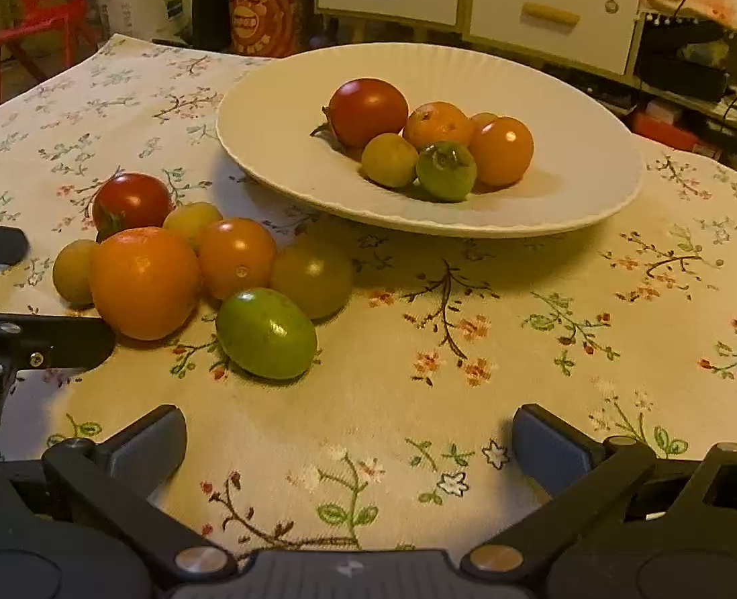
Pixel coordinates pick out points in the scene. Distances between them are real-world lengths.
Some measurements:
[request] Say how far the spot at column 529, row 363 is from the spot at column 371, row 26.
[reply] Roughly 46.1 inches in a straight line.
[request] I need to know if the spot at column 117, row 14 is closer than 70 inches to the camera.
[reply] Yep.
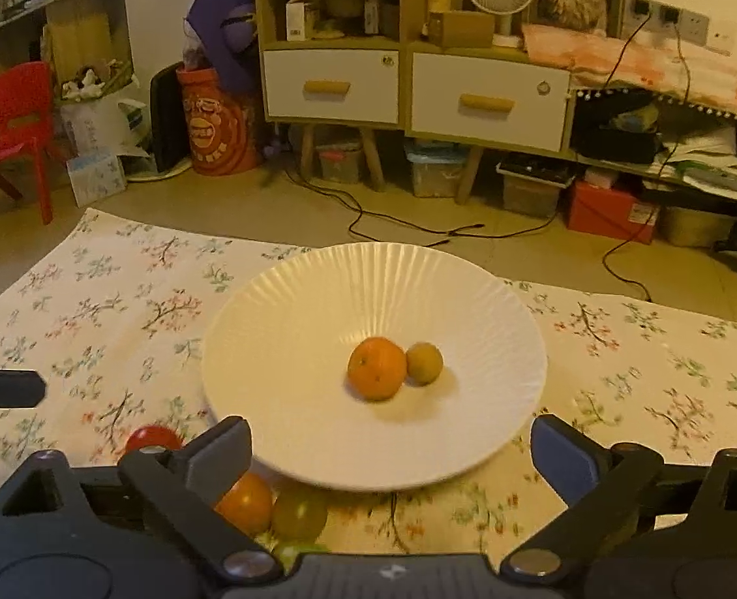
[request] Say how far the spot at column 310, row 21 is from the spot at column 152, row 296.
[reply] Roughly 37.6 inches in a straight line.
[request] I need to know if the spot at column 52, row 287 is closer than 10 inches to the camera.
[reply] Nope.
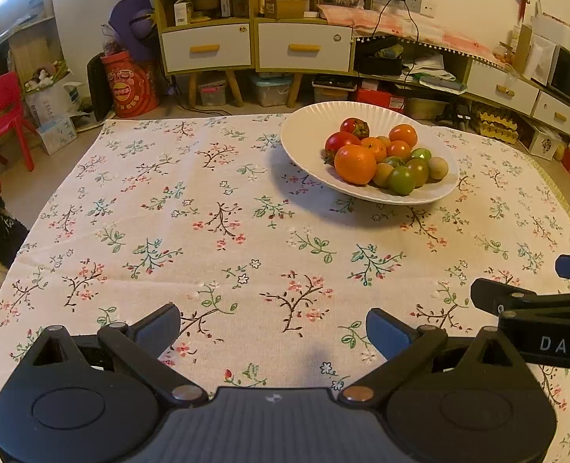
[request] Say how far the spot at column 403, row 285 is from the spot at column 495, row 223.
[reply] Roughly 6.5 inches in a straight line.
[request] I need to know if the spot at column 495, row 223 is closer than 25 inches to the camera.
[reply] Yep.
